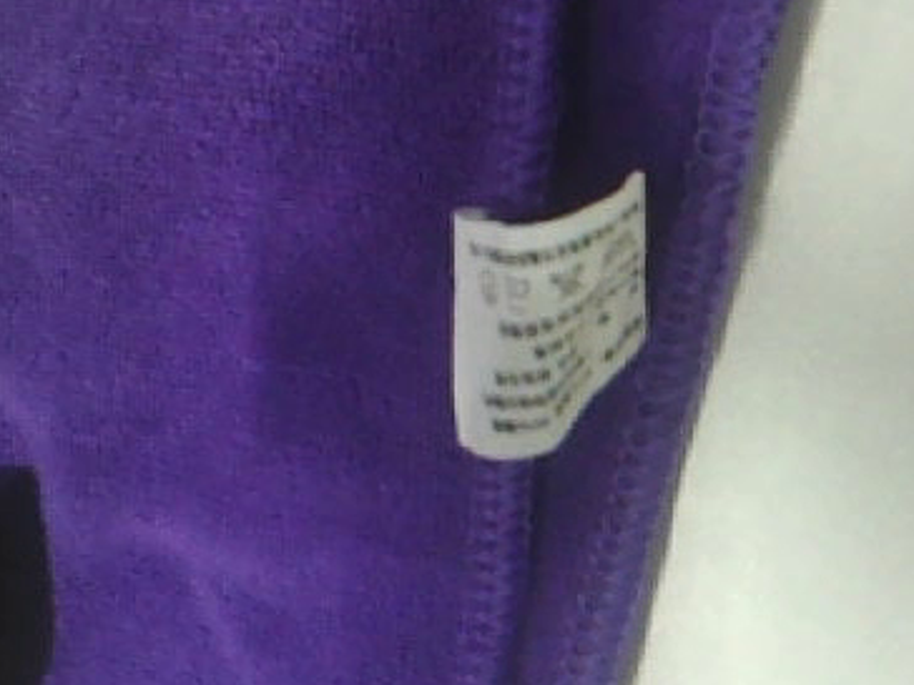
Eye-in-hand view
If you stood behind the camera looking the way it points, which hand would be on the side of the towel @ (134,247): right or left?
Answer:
left
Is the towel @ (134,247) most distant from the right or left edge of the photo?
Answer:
right
